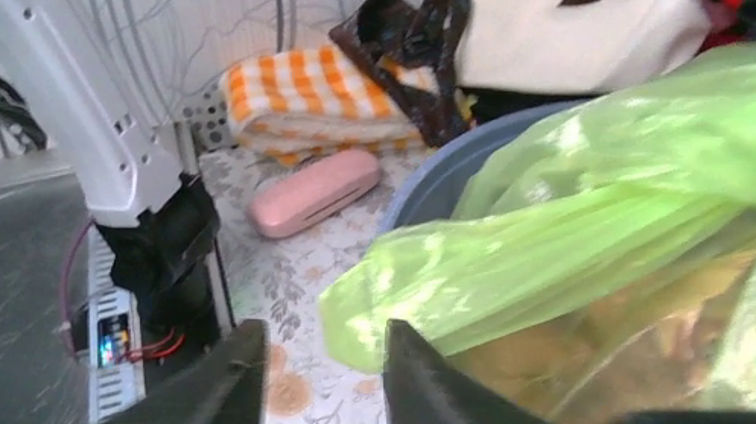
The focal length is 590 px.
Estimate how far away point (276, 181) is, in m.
0.699
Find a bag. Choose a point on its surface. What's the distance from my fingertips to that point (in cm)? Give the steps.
Where the fingertips would meet: pixel (324, 329), depth ~ 14.9 cm
Bag: pixel (530, 41), depth ~ 67.6 cm
Ahead = object depth - fingertip depth = 67.6 - 14.9 = 52.7 cm
Right of the fingertips ~ 23.6 cm
Down from the fingertips ~ -26.5 cm
Distance = sqrt(ahead**2 + right**2 + down**2) = sqrt(52.7**2 + 23.6**2 + (-26.5)**2) = 63.5 cm
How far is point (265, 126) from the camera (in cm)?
65.9
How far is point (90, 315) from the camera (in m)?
0.560
